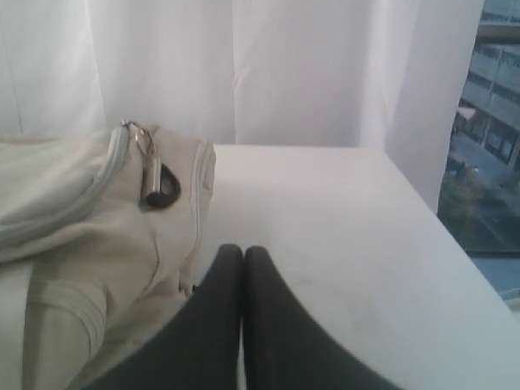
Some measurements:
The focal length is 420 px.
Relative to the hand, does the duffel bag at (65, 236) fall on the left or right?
left
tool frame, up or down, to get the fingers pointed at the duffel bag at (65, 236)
down
